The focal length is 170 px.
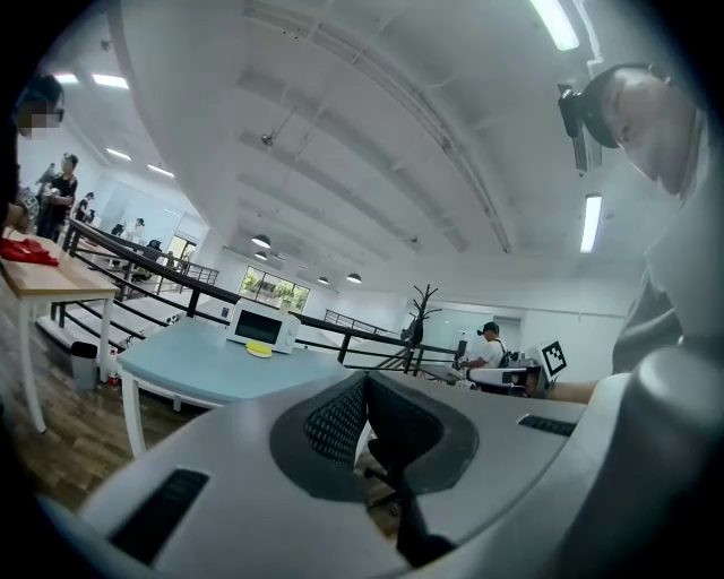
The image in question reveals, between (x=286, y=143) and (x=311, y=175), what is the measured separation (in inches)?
34.48

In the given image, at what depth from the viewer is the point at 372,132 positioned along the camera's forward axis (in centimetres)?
206.0

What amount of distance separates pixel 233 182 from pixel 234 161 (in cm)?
97.5

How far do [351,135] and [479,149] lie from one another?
1879mm

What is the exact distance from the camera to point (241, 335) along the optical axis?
3.015 ft

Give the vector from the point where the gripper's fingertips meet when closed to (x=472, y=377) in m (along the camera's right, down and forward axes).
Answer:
(0.181, 0.103, 0.138)

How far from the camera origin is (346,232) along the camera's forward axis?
5.377 meters

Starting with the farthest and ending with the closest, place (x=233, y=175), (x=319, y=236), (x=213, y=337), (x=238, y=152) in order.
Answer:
(x=319, y=236) > (x=233, y=175) > (x=238, y=152) > (x=213, y=337)

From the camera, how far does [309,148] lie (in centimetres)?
267.9

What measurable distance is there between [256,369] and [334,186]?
3.964m

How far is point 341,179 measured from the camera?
133.38 inches

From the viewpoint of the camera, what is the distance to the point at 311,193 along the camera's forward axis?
4055 mm

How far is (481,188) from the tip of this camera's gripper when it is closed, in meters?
2.947

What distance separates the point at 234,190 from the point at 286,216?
6.093ft

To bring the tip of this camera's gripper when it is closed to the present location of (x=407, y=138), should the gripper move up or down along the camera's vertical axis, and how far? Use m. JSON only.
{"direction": "up", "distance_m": 2.229}

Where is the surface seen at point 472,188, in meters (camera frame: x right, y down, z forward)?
(1.656, -1.508, 2.129)

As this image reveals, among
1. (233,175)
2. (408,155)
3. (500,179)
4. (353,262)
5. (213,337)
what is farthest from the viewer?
(353,262)

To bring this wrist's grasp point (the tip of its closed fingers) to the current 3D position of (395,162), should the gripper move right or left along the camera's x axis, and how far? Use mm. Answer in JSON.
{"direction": "right", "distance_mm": 538}

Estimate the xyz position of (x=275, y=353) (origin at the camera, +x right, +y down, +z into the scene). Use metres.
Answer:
(-0.583, 0.441, 1.020)

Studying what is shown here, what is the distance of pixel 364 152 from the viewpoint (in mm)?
2334

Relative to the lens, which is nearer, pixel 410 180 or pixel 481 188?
pixel 481 188

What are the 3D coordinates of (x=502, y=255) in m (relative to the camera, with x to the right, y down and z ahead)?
(3.388, -0.783, 3.447)

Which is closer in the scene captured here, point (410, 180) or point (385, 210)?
point (410, 180)

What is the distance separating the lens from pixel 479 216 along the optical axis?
2.921 m

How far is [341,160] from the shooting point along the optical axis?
283.2cm

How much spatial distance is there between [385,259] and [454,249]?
2.632 meters
